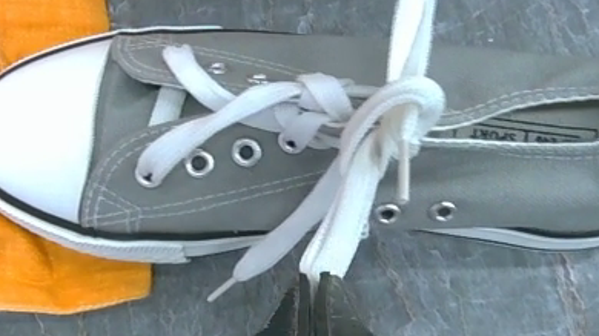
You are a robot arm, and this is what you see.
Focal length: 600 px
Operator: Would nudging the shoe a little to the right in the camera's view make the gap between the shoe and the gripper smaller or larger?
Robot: Smaller.
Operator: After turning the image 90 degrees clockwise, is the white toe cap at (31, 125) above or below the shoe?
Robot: Above.
